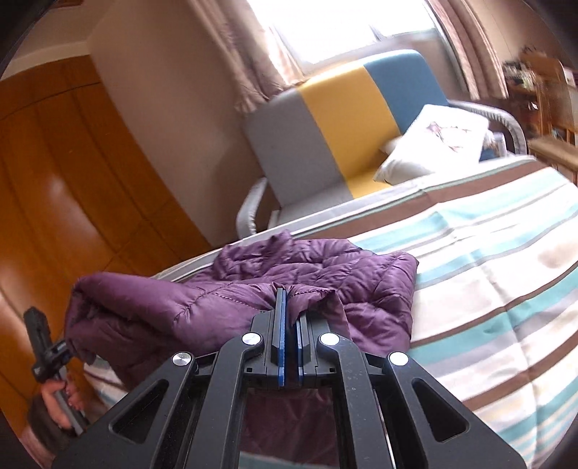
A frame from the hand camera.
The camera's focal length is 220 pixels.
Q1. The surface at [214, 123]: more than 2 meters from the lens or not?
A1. No

